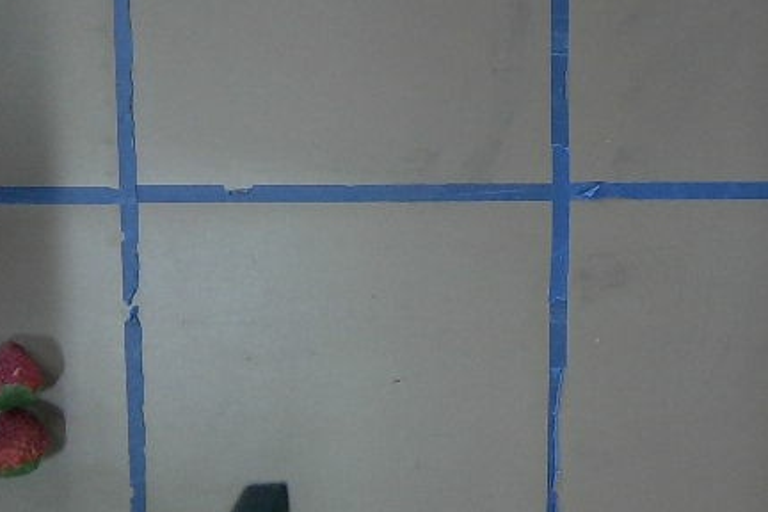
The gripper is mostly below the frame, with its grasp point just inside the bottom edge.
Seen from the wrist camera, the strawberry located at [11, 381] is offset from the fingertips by twenty-seven centimetres to the left.
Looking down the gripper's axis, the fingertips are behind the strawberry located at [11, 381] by twenty-eight centimetres.
